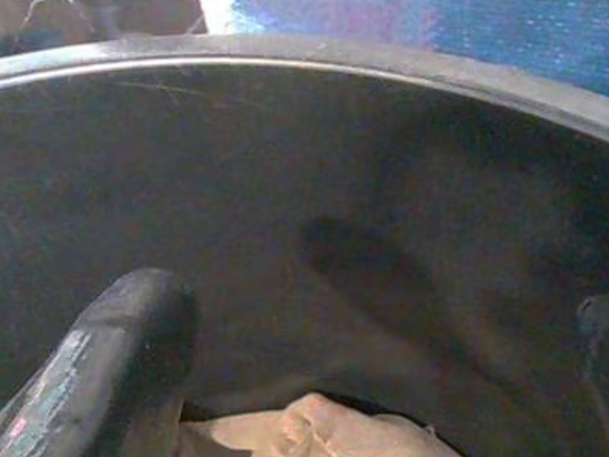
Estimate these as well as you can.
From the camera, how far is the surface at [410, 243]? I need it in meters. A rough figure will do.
The camera is 0.17 m from the surface at [410, 243].

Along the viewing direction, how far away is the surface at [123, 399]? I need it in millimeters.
69 mm, roughly.

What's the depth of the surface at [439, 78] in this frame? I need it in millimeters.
I'd say 129 mm.

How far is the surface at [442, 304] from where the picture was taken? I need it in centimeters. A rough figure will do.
It's roughly 18 cm from the lens.

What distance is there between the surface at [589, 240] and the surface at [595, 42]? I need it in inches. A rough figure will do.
5 in or so.

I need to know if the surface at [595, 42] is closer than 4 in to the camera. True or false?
false

